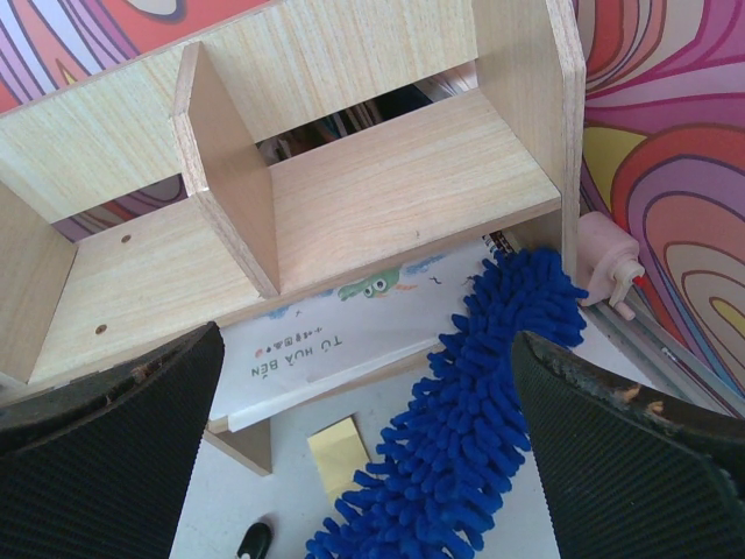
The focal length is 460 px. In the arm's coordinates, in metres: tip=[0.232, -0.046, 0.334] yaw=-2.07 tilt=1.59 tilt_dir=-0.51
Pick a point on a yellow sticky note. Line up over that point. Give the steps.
Yellow sticky note: at (338, 448)
Going straight down, the gripper lands at: (452, 492)
Error right in the image: about -0.134 m
Error up in the image: about 0.098 m
Image right, in the arm's axes = (cos(yaw), sin(yaw)) = (cos(-2.07), sin(-2.07)) = (-0.479, -0.878)
Image up, in the arm's axes = (-sin(yaw), cos(yaw)) = (0.878, -0.479)
Move = error right * image right + error up * image up = -0.134 * (-0.479, -0.878) + 0.098 * (0.878, -0.479) = (0.150, 0.071) m
Goal = tip + move = (0.232, -0.046) + (0.150, 0.071) = (0.382, 0.025) m
Distance to move = sqrt(0.150^2 + 0.071^2) = 0.166 m
Lined up to begin with (within 0.02 m)? 0.166 >= 0.02, so no
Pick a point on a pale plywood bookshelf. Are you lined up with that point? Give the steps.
Pale plywood bookshelf: at (477, 163)
Going straight down, the gripper lands at: (452, 492)
Error right in the image: about 0.051 m
Error up in the image: about 0.179 m
Image right, in the arm's axes = (cos(yaw), sin(yaw)) = (cos(-2.07), sin(-2.07)) = (-0.479, -0.878)
Image up, in the arm's axes = (-sin(yaw), cos(yaw)) = (0.878, -0.479)
Move = error right * image right + error up * image up = 0.051 * (-0.479, -0.878) + 0.179 * (0.878, -0.479) = (0.133, -0.131) m
Goal = tip + move = (0.232, -0.046) + (0.133, -0.131) = (0.365, -0.177) m
Distance to move = sqrt(0.133^2 + (-0.131)^2) = 0.187 m
Lined up (within 0.02 m)? 0.187 >= 0.02, so no
